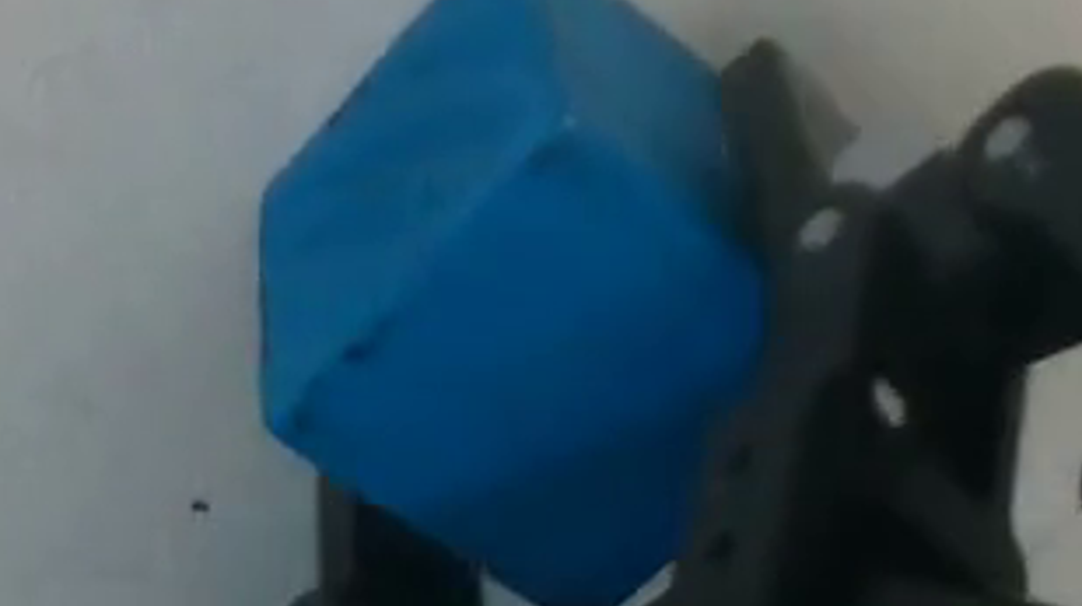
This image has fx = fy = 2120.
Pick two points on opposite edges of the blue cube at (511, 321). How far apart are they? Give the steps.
Actual size ≈ 6.5 cm
Edges: (367, 499), (712, 75)
Size in the image = √((712 − 367)² + (499 − 75)²) = 547 px
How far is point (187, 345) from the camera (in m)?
0.282
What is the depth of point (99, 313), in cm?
27.9
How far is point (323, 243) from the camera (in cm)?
24.3
